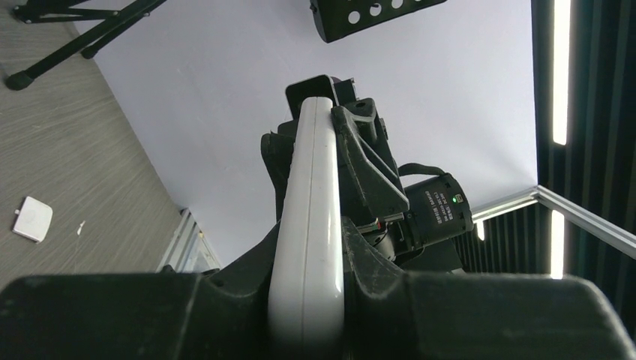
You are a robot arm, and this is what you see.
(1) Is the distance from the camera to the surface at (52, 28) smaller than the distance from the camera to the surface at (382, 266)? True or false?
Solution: False
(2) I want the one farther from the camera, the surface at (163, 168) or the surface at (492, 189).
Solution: The surface at (492, 189)
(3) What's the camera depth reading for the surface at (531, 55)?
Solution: 76.7cm
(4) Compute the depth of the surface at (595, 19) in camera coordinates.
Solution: 183.6cm
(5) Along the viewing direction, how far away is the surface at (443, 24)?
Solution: 71.5cm
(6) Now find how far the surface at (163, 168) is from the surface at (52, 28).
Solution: 32.3cm
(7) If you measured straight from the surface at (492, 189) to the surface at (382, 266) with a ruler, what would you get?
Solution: 95.3cm
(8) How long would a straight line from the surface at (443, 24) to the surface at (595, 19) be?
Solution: 181.3cm
